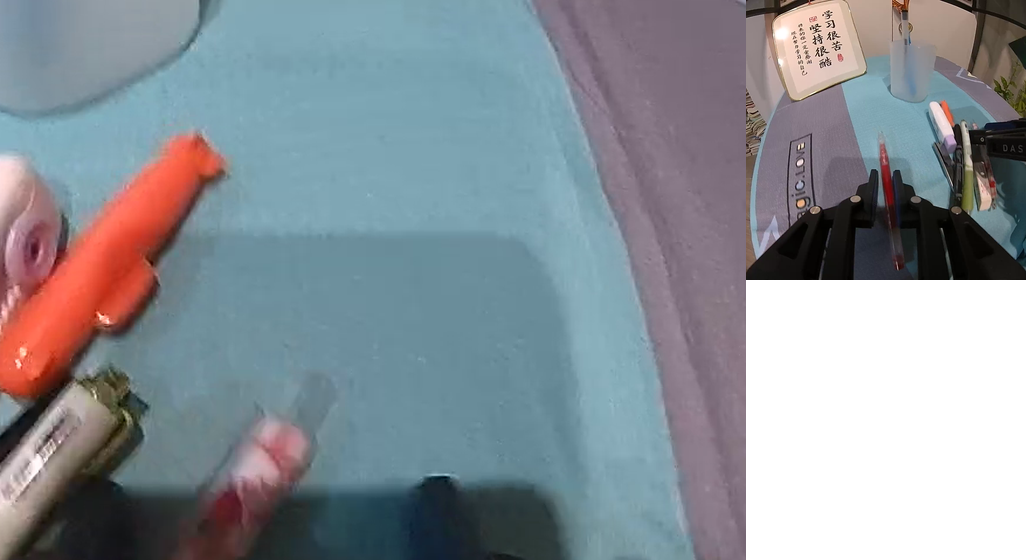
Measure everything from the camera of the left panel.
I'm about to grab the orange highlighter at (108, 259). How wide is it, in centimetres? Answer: roughly 2.0 cm
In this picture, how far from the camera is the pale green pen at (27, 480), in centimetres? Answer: The depth is 11.4 cm.
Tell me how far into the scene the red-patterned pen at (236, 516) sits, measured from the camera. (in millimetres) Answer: Close to 120 mm.
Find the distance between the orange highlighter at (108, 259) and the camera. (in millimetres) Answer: I'd estimate 139 mm.
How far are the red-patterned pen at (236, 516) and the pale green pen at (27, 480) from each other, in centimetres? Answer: Around 3.6 cm.
